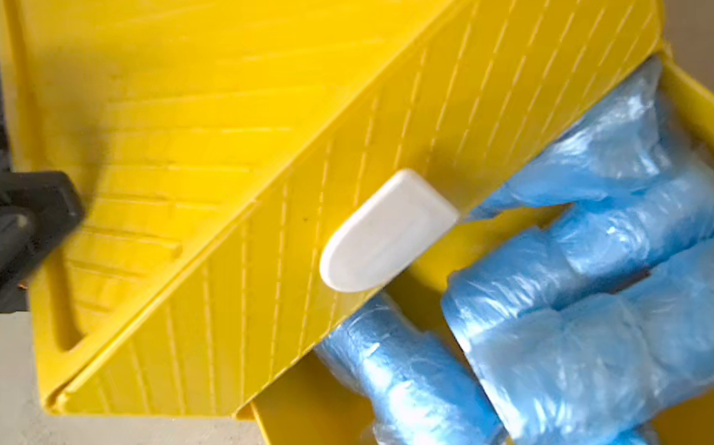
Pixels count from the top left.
| range to the surface at (x=605, y=70) (cm) | 15.4 |
| the surface at (x=94, y=231) depth (from camera) (cm) | 16.4 |
| the surface at (x=80, y=290) camera range (cm) | 15.9 |
| depth reading for the surface at (x=387, y=355) (cm) | 22.2 |
| estimated depth of the surface at (x=55, y=192) (cm) | 15.9 |
| depth to the surface at (x=379, y=121) (cm) | 12.9 |
| real distance the surface at (x=127, y=289) to the surface at (x=94, y=231) (cm) | 2.7 |
